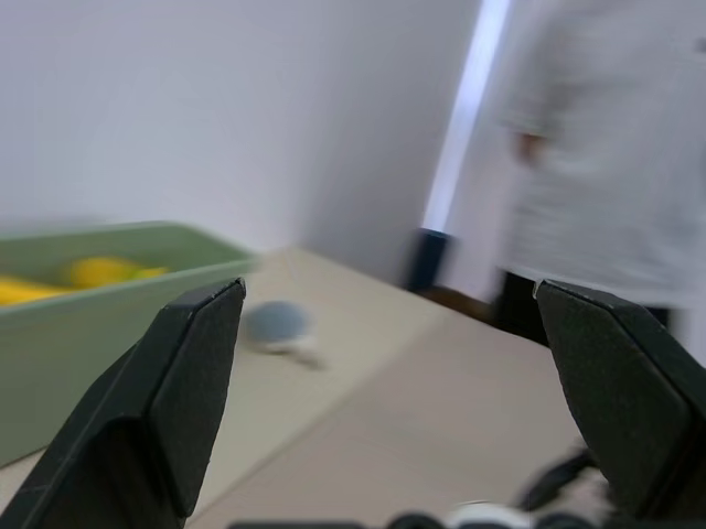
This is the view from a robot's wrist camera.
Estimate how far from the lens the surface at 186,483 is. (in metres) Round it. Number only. 0.07
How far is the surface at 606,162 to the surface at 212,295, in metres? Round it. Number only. 1.01
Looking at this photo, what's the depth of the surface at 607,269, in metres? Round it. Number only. 0.94
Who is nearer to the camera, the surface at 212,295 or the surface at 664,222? surface at 212,295
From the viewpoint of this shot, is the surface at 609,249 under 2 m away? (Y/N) Y
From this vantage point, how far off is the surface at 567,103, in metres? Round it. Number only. 0.92
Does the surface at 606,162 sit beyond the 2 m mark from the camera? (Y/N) N
